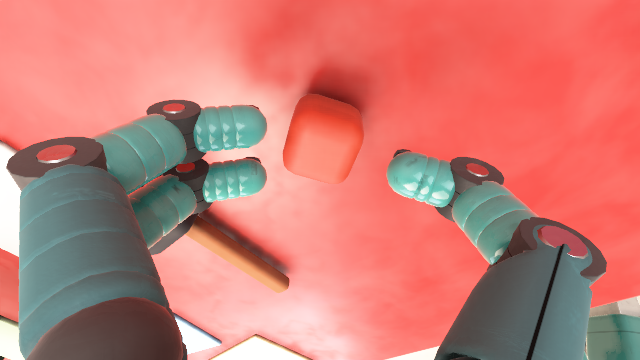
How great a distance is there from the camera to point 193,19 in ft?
0.43

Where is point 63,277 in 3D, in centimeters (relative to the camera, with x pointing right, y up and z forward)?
(-3.8, -1.4, 4.2)

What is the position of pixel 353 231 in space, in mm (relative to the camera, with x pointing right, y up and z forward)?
(24, -37, 209)

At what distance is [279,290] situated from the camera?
0.755 ft

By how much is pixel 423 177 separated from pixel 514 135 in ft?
0.30

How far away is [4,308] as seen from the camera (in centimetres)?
31.4

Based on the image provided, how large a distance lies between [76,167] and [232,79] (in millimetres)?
98

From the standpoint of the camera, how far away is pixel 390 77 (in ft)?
0.47

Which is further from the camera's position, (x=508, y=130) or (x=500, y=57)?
(x=508, y=130)

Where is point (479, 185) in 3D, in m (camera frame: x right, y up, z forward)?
(0.052, -0.002, 0.095)

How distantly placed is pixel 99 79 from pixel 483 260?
27.5 cm

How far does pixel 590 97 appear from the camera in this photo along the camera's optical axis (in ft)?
0.47

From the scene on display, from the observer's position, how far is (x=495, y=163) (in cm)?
16.8

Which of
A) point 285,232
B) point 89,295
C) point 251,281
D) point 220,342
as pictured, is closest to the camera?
point 89,295

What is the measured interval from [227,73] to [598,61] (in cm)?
17.5

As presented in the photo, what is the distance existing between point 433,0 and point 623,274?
25.4 cm

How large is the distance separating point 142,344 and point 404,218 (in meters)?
0.18

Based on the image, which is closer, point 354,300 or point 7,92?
point 7,92

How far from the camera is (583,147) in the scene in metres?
0.16

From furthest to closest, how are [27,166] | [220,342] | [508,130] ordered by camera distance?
1. [220,342]
2. [508,130]
3. [27,166]

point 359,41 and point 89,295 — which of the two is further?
point 359,41

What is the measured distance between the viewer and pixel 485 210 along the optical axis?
89mm

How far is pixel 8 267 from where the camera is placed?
0.868ft
